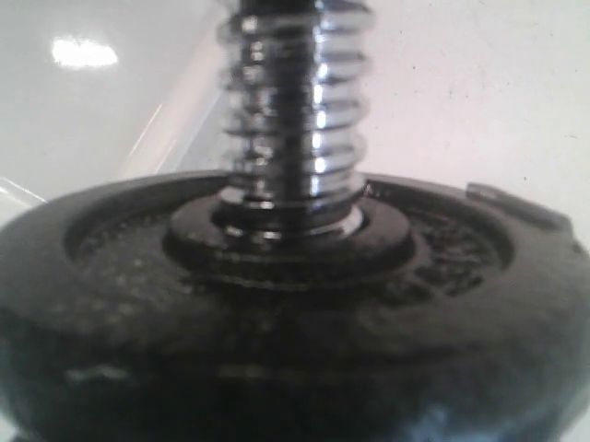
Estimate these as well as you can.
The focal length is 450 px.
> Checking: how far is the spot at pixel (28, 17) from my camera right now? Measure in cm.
20.4 centimeters.
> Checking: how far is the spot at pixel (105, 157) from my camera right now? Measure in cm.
19.5 centimeters.
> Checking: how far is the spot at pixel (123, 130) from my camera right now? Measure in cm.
19.9 centimeters.
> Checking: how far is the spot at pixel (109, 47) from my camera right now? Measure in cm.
20.5 centimeters.
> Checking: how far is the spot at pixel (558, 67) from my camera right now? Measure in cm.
23.0 centimeters.
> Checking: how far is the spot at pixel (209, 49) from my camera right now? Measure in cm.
20.9 centimeters.
